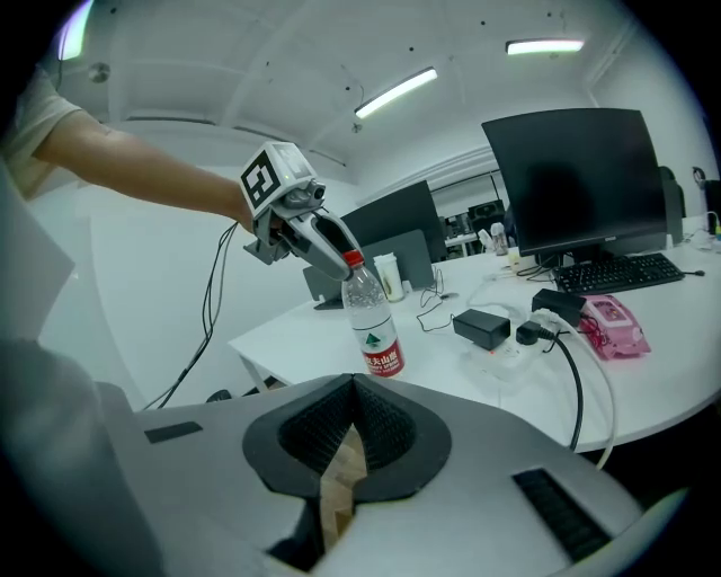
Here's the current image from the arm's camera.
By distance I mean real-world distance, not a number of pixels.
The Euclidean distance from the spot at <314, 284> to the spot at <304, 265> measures 115cm.
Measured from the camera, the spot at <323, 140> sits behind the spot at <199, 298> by 144cm.
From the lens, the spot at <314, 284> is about 109cm away.
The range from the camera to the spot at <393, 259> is 65cm.
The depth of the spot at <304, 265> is 214cm.
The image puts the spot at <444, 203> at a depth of 306cm.
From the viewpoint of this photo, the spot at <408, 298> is 67cm away.
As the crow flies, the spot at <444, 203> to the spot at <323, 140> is 269cm.
